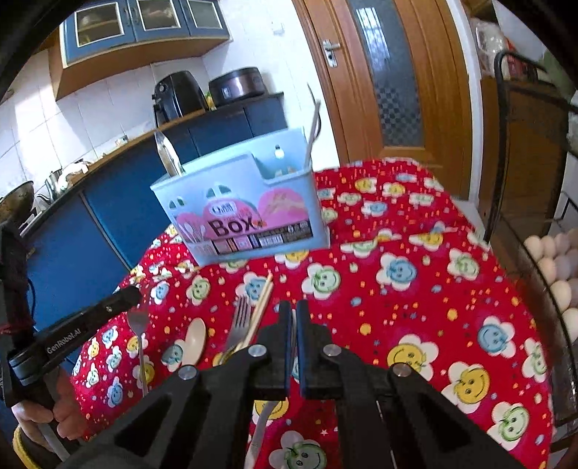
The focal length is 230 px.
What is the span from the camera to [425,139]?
106.7 cm

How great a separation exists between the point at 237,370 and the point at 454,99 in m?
1.443

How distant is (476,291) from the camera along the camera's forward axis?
144mm

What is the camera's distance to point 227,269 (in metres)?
0.264

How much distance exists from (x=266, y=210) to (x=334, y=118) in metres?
1.253

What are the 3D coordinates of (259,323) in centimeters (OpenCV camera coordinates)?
(-2.8, 8.4, 20.1)

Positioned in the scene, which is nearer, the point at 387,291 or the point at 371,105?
the point at 387,291

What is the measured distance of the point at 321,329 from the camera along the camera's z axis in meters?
0.092

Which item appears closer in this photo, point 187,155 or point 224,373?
point 224,373

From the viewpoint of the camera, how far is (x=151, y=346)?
0.205 meters

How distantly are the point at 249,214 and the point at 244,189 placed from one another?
29 mm

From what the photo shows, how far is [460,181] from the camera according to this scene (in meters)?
1.083

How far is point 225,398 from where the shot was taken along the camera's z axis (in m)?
0.051

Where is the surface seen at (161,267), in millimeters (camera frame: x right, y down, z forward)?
(-223, 55, 346)

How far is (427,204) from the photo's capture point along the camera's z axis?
10.81 inches

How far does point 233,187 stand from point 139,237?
1.909 ft

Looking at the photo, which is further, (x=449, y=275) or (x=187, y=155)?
(x=187, y=155)

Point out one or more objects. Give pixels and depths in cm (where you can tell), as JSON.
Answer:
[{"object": "wooden door", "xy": [394, 74], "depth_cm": 92.2}, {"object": "beige spoon", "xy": [195, 342], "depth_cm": 19.2}, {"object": "small metal spoon", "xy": [138, 325]}, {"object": "fork", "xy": [239, 321], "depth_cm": 20.4}]
